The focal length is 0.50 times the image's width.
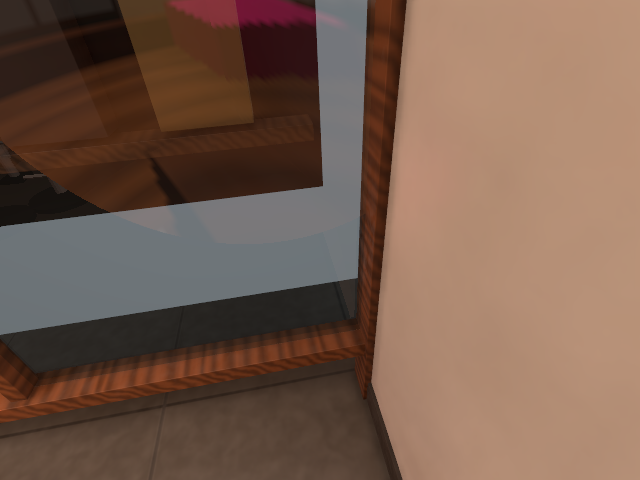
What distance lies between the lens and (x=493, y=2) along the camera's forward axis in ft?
0.864

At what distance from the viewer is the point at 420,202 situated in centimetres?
44.8

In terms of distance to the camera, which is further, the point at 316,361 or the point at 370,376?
the point at 370,376

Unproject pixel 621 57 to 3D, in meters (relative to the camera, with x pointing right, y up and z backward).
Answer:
(0.160, 0.097, -0.177)

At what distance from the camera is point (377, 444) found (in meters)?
0.882

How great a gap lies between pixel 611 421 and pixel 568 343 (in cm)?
5.0

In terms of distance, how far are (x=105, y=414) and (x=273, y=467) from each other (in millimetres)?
529

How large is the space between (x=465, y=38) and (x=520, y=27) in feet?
0.235

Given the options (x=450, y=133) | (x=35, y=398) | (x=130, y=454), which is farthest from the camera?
(x=130, y=454)

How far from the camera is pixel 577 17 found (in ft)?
0.649

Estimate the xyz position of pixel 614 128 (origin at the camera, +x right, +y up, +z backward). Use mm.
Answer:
(164, 62, -186)

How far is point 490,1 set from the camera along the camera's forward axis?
26.6 cm

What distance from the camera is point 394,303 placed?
0.621m

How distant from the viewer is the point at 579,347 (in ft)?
0.753

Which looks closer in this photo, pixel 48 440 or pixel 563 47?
pixel 563 47

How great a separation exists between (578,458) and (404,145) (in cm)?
37.9

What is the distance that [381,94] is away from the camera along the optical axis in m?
0.479

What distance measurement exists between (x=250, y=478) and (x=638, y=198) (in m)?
0.963

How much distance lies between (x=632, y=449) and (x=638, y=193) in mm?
155

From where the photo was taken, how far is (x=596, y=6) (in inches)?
7.33

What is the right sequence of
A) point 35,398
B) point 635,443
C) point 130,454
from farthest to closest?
point 130,454
point 35,398
point 635,443

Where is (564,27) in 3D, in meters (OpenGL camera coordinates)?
(0.151, 0.132, -0.207)
